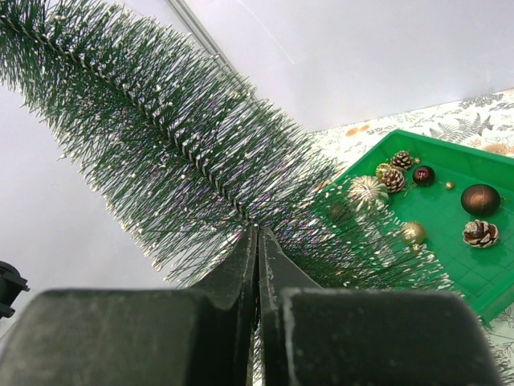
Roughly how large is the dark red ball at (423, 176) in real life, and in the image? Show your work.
Real size ≈ 3.5 cm
Endpoints: (413, 176), (434, 176)
Size in the image = 434 - 413 = 21 px
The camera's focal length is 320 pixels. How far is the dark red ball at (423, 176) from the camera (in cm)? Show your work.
Depth = focal length × real size / size in the image = 320 × 3.5 / 21 = 53.3 cm
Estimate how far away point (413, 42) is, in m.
0.641
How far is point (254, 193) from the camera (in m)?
0.156
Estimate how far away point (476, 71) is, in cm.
62.1
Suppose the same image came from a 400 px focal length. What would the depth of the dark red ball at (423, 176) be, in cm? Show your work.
Depth = focal length × real size / size in the image = 400 × 3.5 / 21 = 66.7 cm
